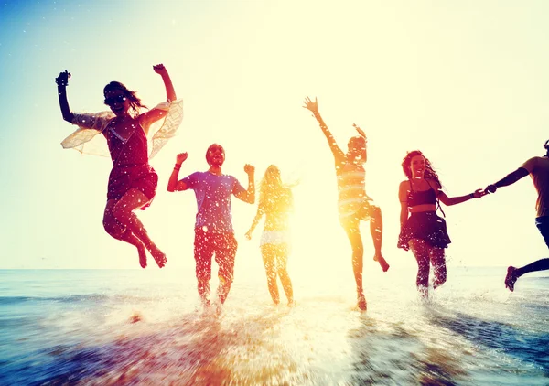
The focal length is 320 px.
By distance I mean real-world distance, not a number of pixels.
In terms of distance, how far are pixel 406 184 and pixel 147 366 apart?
15.6 ft

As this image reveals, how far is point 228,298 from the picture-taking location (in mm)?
6734

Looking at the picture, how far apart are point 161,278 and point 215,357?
20339 millimetres

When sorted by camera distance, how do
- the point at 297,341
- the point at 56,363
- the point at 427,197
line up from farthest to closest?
the point at 427,197 > the point at 297,341 > the point at 56,363

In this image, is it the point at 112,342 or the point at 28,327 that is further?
the point at 28,327

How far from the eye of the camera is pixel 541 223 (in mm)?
4605

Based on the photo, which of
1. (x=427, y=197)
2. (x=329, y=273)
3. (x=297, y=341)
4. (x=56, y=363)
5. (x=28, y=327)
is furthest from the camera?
(x=329, y=273)

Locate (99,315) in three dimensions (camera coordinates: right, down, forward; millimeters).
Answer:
(-2613, 1822, 4832)

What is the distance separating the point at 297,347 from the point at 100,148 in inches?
171

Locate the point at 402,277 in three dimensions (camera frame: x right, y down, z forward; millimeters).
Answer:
(7332, 4862, 18609)

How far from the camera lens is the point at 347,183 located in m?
5.18

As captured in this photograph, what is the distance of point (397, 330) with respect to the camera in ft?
10.2

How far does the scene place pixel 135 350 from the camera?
2486mm

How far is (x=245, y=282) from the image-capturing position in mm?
13266

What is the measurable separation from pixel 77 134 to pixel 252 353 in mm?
4398

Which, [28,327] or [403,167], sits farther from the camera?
[403,167]

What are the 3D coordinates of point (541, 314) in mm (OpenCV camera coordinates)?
(3422, 1555, 4156)

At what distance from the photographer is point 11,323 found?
4367 millimetres

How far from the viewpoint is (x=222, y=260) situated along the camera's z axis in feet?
16.0

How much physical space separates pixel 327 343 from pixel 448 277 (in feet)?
52.7

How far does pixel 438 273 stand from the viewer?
529 centimetres

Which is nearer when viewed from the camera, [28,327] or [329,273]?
[28,327]

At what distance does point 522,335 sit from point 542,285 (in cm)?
945
